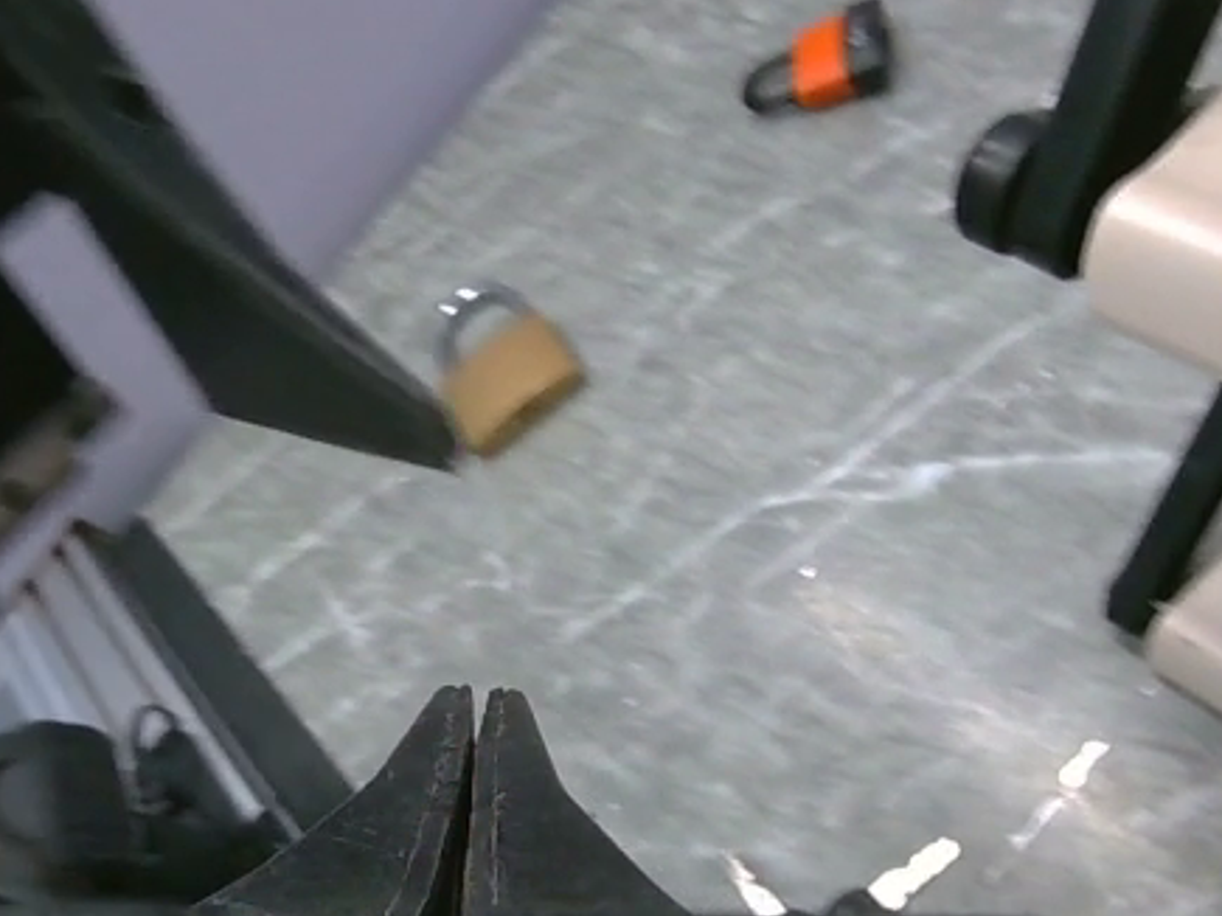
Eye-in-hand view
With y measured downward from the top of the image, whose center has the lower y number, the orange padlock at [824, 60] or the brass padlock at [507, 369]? the orange padlock
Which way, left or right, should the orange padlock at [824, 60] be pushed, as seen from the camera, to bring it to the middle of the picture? left
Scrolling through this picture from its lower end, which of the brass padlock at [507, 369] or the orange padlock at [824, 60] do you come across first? the brass padlock
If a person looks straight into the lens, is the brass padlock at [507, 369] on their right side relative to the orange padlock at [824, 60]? yes
